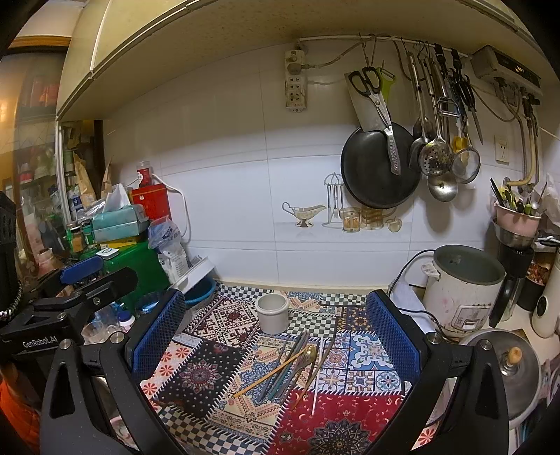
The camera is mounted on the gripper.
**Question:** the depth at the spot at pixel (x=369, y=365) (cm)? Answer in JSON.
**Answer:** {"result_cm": 40}

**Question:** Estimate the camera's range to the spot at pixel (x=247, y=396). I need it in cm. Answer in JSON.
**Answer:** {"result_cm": 37}

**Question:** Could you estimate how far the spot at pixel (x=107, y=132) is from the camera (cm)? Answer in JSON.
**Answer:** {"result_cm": 77}

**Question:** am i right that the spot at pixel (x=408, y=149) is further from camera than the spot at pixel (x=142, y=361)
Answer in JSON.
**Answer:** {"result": true}

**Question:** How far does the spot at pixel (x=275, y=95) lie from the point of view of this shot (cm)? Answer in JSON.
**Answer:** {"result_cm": 55}

